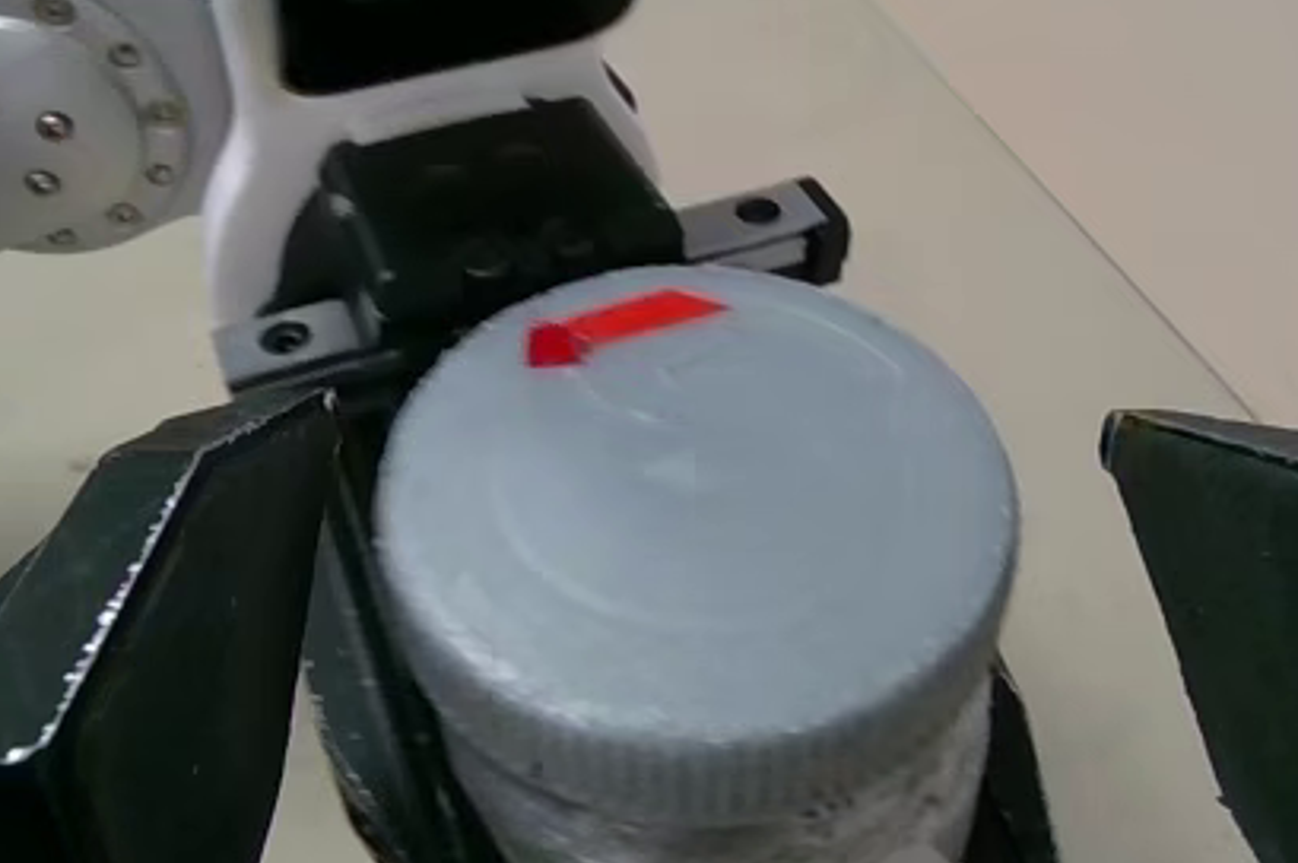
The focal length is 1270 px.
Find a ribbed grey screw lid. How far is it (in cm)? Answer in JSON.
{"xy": [696, 563], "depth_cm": 9.0}
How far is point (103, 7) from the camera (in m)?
0.194
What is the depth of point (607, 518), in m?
0.093
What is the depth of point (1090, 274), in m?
0.434
